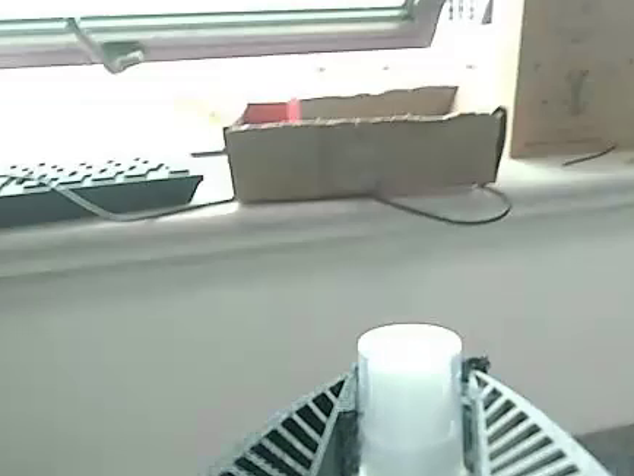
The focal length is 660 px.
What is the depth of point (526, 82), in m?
0.53
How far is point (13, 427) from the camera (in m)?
0.48
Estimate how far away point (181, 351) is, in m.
0.49
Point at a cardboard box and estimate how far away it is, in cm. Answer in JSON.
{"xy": [399, 142], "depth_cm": 42.9}
